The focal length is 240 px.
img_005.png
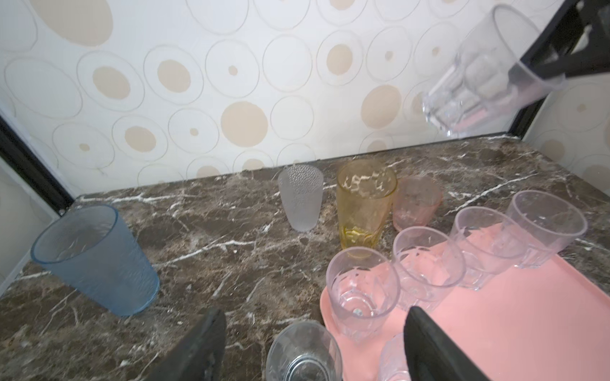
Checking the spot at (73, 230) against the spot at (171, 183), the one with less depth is the spot at (73, 230).
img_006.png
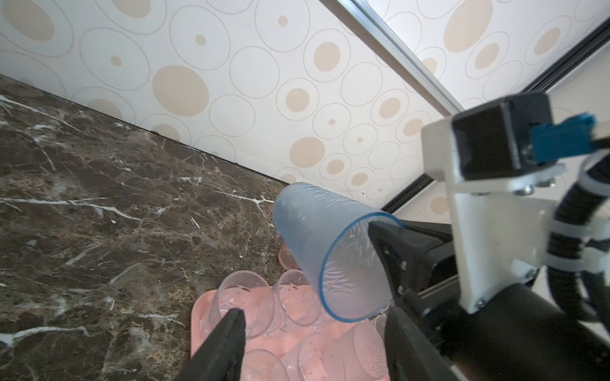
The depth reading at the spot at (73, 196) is 369 millimetres.
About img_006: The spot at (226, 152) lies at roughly 639 millimetres from the camera.
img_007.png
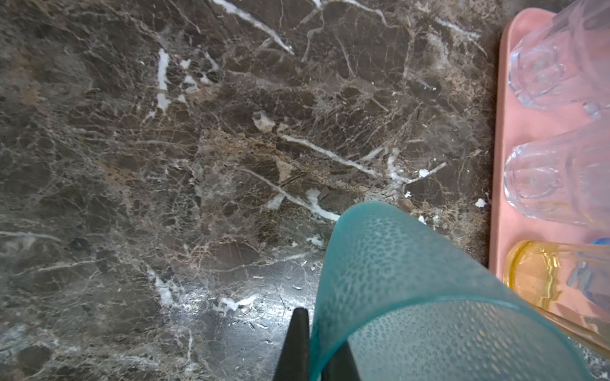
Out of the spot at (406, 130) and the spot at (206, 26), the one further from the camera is the spot at (406, 130).
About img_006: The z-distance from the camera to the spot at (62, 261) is 318 millimetres.
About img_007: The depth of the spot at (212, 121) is 174 millimetres.
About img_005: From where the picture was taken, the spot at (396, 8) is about 469 millimetres away.
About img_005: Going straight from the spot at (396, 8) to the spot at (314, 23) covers 170 millimetres.
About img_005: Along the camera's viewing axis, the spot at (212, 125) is 550 millimetres out.
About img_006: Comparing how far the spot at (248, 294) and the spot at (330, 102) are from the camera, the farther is the spot at (330, 102).
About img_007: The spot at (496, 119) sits 210 millimetres from the camera.
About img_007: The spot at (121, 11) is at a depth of 164 millimetres.
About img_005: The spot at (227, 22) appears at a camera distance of 442 millimetres.
